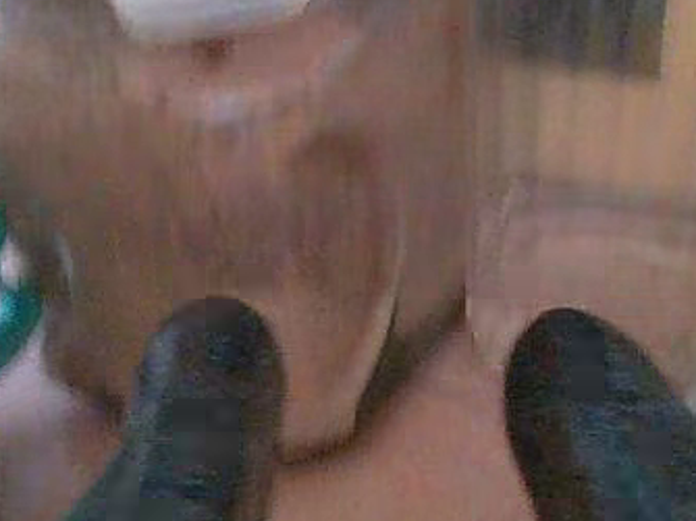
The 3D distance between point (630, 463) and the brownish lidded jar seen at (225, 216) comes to 11.9 centimeters.
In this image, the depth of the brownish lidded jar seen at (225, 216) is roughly 17.4 centimeters.
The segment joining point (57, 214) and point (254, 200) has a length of 5.1 centimeters.
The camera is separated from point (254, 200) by 17.2 centimeters.
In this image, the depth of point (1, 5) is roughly 17.2 centimeters.
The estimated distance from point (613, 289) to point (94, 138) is 13.7 centimeters.
